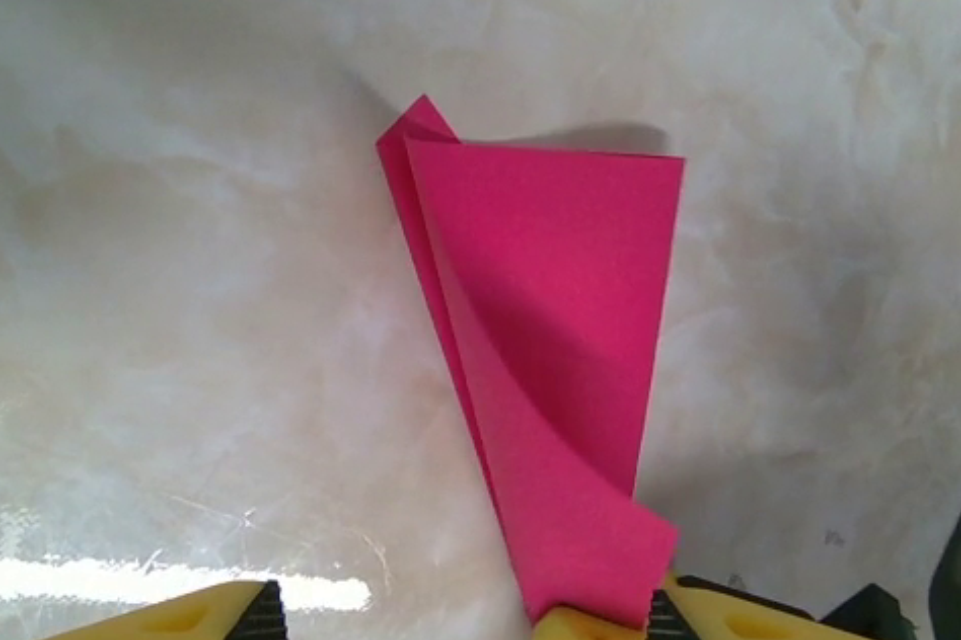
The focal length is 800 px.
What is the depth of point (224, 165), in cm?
14.4
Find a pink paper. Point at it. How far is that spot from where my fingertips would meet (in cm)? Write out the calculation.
Where the fingertips would meet: at (467, 623), depth ~ 9.4 cm
Pink paper: at (540, 246), depth ~ 18.1 cm
Ahead = object depth - fingertip depth = 18.1 - 9.4 = 8.7 cm
Right of the fingertips ~ 1.7 cm
Down from the fingertips ~ -5.4 cm
Straight-line distance = sqrt(ahead**2 + right**2 + down**2) = sqrt(8.7**2 + 1.7**2 + (-5.4)**2) = 10.4 cm
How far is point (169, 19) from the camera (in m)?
0.133
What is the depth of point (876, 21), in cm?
22.9
